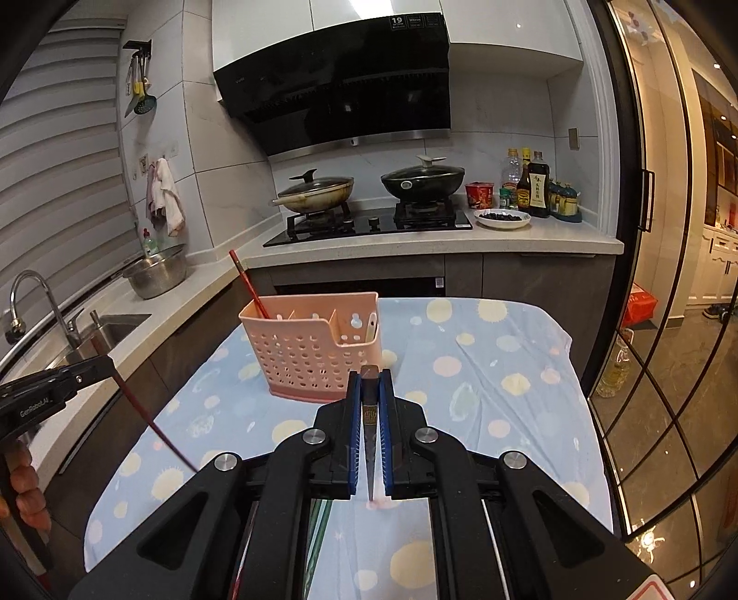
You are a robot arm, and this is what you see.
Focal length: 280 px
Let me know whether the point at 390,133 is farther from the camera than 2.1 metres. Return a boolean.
False
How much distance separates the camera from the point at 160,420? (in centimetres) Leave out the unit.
38
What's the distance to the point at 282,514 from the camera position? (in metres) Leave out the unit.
0.04
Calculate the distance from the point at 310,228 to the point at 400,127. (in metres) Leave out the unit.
0.60
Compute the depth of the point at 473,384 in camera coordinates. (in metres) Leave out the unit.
0.40
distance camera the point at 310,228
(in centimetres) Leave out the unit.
108
